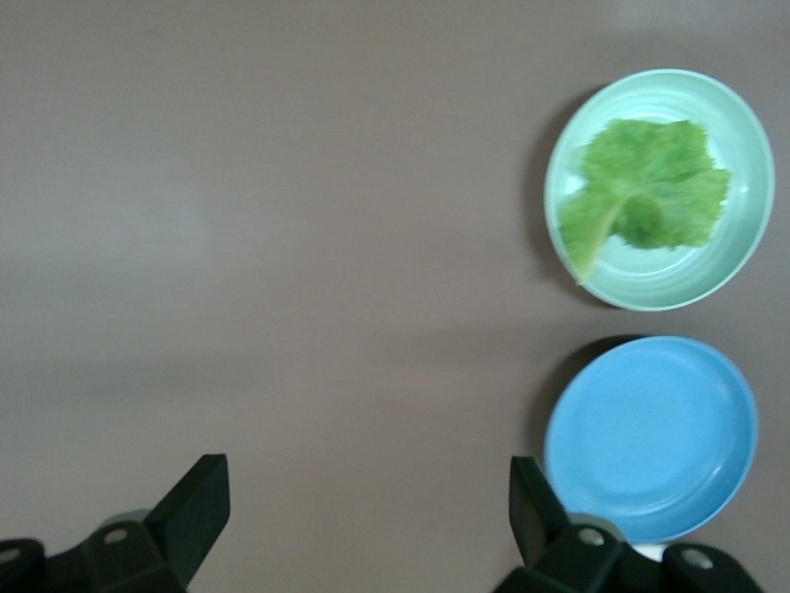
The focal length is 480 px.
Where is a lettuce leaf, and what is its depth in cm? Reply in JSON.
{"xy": [654, 190], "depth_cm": 39.8}
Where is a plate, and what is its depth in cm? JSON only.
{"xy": [651, 435], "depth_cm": 44.8}
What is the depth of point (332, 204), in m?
0.403
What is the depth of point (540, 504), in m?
0.120
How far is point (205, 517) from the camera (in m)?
0.134
